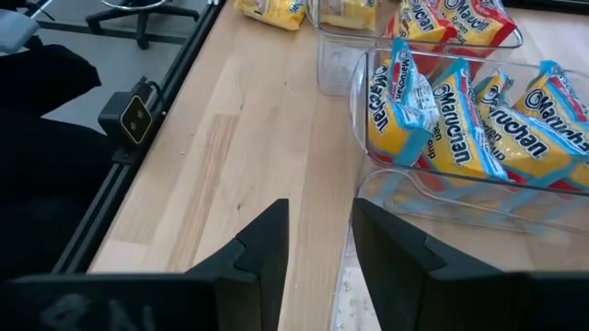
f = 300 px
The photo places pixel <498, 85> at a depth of 30.0cm.
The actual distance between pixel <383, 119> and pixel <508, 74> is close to 17.1cm.
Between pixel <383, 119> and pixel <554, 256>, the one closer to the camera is pixel <383, 119>.
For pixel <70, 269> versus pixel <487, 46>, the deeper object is pixel <487, 46>.
